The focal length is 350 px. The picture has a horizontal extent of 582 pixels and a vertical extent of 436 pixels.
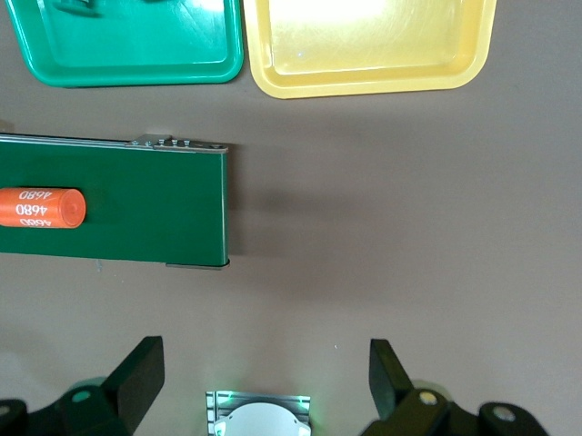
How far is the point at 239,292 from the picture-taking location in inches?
22.00

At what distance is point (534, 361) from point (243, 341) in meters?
0.509

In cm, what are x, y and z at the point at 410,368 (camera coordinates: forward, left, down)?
(62.2, -20.9, 26.5)

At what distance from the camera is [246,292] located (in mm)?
558

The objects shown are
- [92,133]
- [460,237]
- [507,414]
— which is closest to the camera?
[507,414]

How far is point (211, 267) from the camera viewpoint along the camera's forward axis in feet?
1.512

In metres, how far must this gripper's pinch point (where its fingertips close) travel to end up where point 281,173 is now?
0.335

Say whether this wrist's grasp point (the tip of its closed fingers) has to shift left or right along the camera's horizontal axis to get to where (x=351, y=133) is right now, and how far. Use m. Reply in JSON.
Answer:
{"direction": "right", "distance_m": 0.085}

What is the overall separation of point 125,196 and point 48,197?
0.258ft

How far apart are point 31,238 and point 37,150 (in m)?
0.123

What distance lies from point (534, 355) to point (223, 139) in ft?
2.065

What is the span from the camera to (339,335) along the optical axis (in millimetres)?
593

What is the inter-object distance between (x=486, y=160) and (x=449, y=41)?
159mm

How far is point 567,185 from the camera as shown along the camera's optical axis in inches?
18.67

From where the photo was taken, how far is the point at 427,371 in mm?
625

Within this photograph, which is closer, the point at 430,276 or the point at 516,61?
the point at 516,61

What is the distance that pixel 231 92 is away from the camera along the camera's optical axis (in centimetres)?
43.3

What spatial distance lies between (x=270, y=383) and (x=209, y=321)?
17.6cm

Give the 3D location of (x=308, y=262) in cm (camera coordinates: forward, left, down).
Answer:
(53.3, -2.3, 6.4)

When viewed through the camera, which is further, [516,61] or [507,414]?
[516,61]

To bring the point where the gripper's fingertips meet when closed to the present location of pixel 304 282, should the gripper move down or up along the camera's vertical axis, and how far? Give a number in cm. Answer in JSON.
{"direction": "down", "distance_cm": 3.9}

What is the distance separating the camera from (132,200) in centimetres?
42.2

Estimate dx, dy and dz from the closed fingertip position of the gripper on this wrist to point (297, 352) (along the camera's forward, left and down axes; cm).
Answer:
(44.7, -1.9, 17.3)

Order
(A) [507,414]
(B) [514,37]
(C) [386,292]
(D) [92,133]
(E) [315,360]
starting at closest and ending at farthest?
(A) [507,414] → (B) [514,37] → (D) [92,133] → (C) [386,292] → (E) [315,360]

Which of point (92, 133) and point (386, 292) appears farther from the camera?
point (386, 292)

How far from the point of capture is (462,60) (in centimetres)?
40.0

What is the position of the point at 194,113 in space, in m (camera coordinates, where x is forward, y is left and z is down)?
(0.445, 0.126, -0.135)
